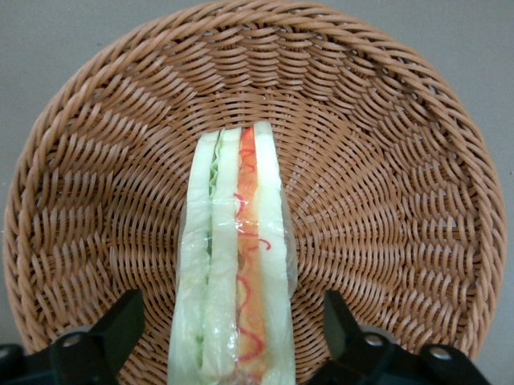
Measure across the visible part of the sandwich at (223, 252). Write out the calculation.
Actual size ~ 5.5 cm
Endpoints: (178, 252), (295, 254)
Size in the image = sqrt((295 - 178)**2 + (254 - 252)**2) = 117 px
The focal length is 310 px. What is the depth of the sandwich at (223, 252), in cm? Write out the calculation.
Distance = focal length * actual size / size in the image = 310 * 5.5 / 117 = 14.6 cm
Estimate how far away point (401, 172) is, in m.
0.218
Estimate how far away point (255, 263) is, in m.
0.136
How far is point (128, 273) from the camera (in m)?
0.221
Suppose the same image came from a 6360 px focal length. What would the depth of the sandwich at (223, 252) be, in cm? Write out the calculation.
Distance = focal length * actual size / size in the image = 6360 * 5.5 / 117 = 299.0 cm
